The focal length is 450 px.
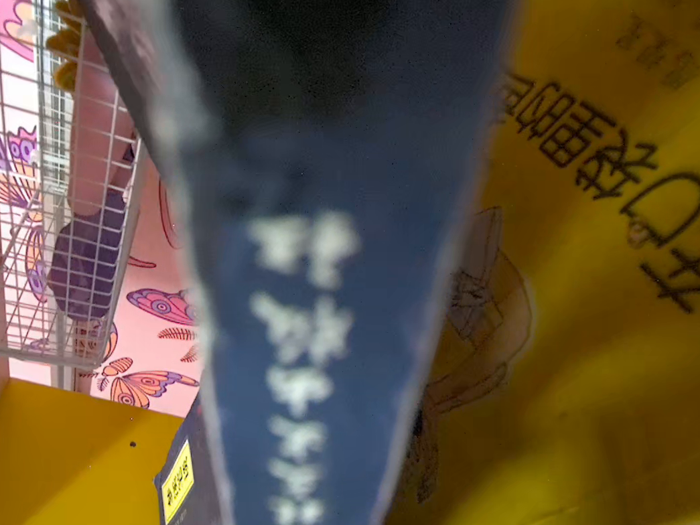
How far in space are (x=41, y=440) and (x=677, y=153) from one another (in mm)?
476

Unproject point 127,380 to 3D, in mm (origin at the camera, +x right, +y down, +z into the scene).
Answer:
(-350, 172, 675)

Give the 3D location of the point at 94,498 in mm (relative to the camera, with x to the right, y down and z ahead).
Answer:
(-223, 192, 373)

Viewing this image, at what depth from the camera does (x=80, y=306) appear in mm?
256

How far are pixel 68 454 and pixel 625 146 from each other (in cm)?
46.0

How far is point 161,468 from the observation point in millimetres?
415

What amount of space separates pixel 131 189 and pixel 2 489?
0.319 meters

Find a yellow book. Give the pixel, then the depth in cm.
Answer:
(667, 276), 8.5 cm

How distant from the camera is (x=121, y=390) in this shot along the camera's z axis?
699 millimetres

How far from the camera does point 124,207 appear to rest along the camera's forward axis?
0.672ft

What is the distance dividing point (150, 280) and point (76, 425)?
0.167 m

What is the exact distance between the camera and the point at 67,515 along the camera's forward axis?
0.356 metres

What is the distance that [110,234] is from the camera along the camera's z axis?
0.216 m

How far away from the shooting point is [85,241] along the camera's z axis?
21.9 cm

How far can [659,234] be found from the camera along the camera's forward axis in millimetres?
87
